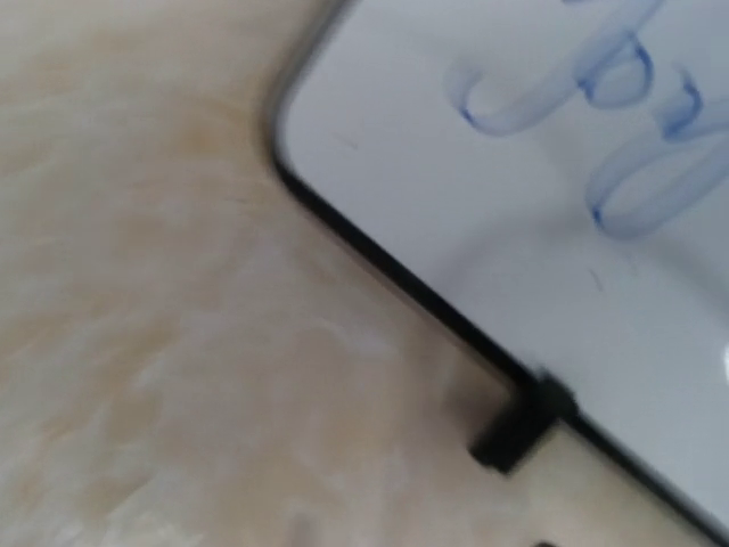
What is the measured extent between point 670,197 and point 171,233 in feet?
0.521

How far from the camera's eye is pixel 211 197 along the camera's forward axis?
0.674ft

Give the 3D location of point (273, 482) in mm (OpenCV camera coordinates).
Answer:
(-25, 62, 166)

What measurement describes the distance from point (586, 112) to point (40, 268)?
0.182 m

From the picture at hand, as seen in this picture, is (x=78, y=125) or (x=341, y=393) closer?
(x=341, y=393)

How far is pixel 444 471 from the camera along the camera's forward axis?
173 mm

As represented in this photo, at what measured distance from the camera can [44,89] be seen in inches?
8.61

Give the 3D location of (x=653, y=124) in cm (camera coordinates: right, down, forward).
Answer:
(8.1, -4.1, 14.7)

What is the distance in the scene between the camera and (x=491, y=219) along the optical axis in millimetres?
171

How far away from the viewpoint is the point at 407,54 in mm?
181

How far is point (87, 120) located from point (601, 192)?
0.189 meters

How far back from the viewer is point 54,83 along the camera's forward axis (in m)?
0.220

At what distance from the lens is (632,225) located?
15.1 cm

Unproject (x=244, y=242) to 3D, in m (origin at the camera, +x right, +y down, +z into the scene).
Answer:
(-0.040, -0.011, 0.199)

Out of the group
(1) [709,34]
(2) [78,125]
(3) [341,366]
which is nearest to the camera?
(1) [709,34]

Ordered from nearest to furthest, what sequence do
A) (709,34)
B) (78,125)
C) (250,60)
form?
(709,34), (78,125), (250,60)

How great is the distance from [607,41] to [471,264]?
7.7 cm

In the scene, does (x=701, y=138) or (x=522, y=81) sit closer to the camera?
(x=701, y=138)

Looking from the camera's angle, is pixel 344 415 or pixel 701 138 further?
pixel 344 415

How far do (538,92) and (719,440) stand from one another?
11.1 centimetres

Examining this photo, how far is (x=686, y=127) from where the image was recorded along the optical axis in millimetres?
142

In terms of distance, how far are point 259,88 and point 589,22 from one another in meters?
0.132

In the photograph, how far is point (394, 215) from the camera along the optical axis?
18.6 centimetres
